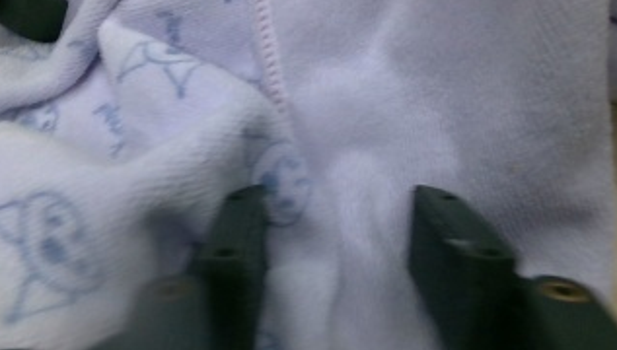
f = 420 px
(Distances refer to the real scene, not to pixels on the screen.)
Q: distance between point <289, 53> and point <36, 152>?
Close to 7.1 centimeters.

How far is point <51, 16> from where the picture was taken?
15.1 centimeters or so.

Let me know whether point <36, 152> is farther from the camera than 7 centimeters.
yes

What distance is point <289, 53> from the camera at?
Its depth is about 12.5 centimeters.

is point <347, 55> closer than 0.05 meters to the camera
no

